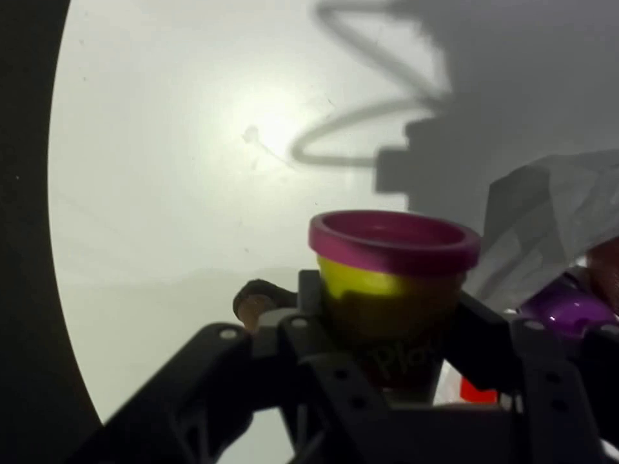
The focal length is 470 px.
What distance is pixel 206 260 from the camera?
37.5 cm

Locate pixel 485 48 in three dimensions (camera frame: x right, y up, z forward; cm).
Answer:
(11.2, 11.8, 30.9)

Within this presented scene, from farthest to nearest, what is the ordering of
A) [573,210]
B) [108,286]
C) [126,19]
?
[108,286] > [126,19] > [573,210]

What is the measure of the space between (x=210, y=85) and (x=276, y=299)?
6.43 inches

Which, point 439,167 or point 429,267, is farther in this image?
point 439,167

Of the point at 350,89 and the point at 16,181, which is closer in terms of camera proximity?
the point at 350,89

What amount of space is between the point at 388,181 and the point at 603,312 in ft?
0.506

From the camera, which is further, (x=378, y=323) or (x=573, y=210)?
(x=573, y=210)

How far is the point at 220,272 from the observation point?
1.237ft

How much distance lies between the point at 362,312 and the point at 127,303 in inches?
12.37

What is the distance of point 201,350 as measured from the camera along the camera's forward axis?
4.34 inches

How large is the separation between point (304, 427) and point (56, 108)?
0.336 m

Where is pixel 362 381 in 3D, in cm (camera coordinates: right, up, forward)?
(1.0, -3.0, 9.5)

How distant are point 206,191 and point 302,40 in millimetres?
128

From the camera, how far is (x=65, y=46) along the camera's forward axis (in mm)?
333

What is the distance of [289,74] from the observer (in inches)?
12.83

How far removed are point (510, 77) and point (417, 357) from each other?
0.241 m

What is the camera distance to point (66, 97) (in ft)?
1.130

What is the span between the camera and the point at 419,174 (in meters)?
0.337

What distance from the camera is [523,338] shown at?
0.121 meters

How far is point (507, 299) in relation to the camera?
0.295m

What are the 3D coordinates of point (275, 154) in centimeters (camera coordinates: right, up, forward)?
(-2.5, 5.7, 34.4)

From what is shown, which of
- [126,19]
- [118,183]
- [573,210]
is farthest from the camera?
[118,183]
